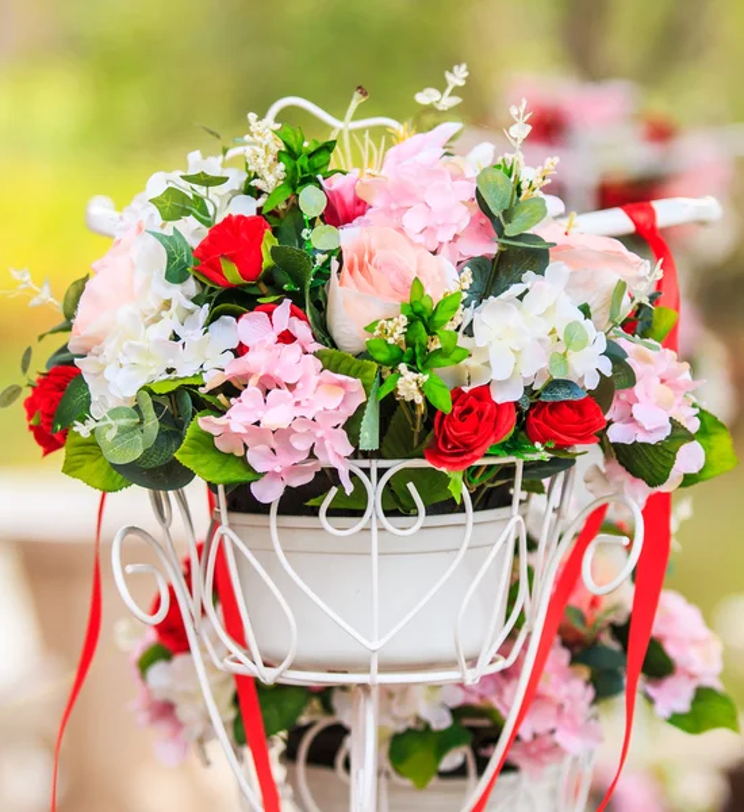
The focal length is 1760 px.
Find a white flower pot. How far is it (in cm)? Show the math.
Pixel: (356, 589)
Edges: (245, 592), (507, 586)
Size in the image = √((507 − 245)² + (592 − 586)²) = 262 px
Actual size ≈ 18.1 cm
Distance from the camera = focal length × actual size ÷ size in the image = 1760 × 18.1 ÷ 262 = 121.6 cm
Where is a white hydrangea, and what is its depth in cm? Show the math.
Pixel: (154, 336)
Edges: (92, 413), (198, 283)
Size in the image = √((198 − 92)² + (413 − 283)²) = 168 px
Actual size ≈ 11.2 cm
Distance from the camera = focal length × actual size ÷ size in the image = 1760 × 11.2 ÷ 168 = 117.3 cm
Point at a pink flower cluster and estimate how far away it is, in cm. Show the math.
Pixel: (286, 405)
Edges: (272, 313), (296, 486)
Size in the image = √((296 − 272)² + (486 − 313)²) = 175 px
Actual size ≈ 11.3 cm
Distance from the camera = focal length × actual size ÷ size in the image = 1760 × 11.3 ÷ 175 = 113.6 cm
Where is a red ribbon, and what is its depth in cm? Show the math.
Pixel: (591, 528)
Edges: (597, 809), (651, 209)
Size in the image = √((651 − 597)² + (809 − 209)²) = 602 px
Actual size ≈ 45.6 cm
Distance from the camera = focal length × actual size ÷ size in the image = 1760 × 45.6 ÷ 602 = 133.3 cm
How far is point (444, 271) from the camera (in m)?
1.159
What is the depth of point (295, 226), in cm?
121.7
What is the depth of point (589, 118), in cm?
192.8
